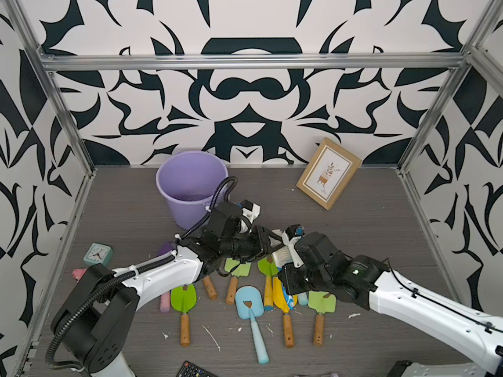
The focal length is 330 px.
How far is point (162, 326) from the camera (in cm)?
86.6
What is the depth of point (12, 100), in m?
0.851
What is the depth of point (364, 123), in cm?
113.8
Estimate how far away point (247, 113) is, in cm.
111.4
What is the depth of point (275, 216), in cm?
109.5
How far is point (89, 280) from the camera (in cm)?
48.2
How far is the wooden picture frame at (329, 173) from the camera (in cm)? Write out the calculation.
Actual size ≈ 18.8 cm
Edge pixels: (313, 197), (345, 149)
Apparent size = √((345 − 313)² + (197 − 149)²) = 58 px
Depth = focal length × actual size ÷ apparent size = 330 × 18.8 ÷ 58 = 107.0 cm
